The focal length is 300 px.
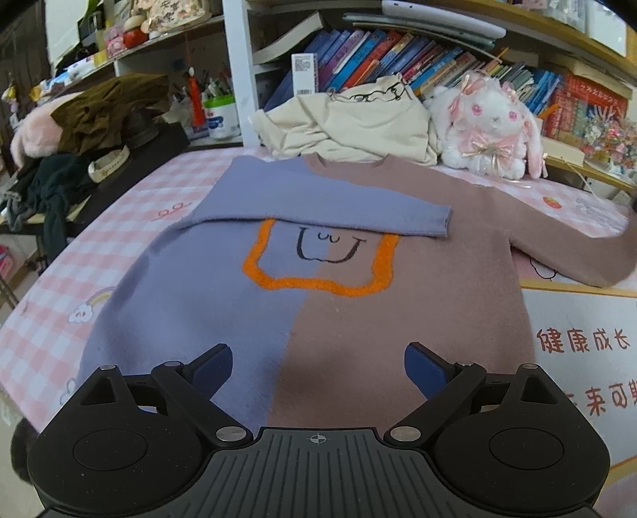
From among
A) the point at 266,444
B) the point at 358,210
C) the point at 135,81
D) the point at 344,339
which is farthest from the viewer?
the point at 135,81

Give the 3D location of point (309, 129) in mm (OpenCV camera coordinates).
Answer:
(-19, -260, 486)

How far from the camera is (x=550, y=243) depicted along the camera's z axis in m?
0.278

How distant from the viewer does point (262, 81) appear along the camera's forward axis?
55.3 cm

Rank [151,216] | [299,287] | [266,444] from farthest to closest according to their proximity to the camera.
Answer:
[151,216] > [299,287] > [266,444]

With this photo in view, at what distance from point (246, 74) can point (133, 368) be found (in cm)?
52.8

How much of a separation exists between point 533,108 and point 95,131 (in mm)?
894

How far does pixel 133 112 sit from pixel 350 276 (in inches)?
22.55

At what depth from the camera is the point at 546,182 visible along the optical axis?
430mm

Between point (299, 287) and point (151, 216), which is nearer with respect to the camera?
point (299, 287)

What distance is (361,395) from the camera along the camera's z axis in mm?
173

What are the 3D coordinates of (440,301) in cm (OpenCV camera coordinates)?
(9.8, 2.1, 22.7)

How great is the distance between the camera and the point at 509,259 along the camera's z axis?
259 millimetres

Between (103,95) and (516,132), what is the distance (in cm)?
81.1

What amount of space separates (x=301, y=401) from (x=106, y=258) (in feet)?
1.054

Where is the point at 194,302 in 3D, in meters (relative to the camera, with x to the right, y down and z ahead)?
(-0.108, 0.024, 0.241)

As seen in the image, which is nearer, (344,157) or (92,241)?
(92,241)

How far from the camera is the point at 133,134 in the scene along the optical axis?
1.604ft

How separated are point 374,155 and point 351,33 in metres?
0.281

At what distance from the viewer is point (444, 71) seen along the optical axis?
17.51 inches

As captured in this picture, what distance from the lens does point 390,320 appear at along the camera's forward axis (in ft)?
0.702

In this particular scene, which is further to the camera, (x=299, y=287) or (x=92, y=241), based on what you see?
(x=92, y=241)

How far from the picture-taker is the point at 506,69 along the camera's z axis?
40.4 cm
